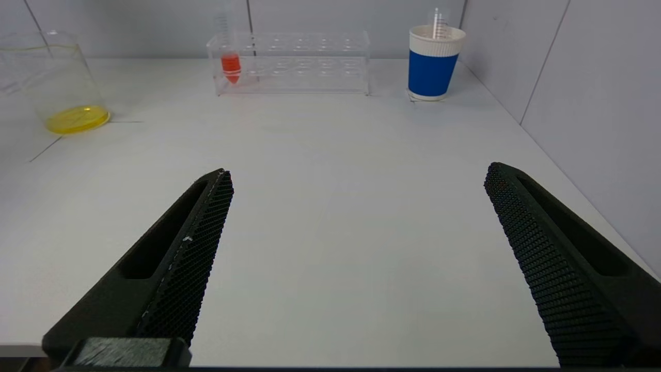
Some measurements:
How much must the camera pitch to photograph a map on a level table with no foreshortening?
approx. 52°
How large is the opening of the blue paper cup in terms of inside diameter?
approx. 0.068 m
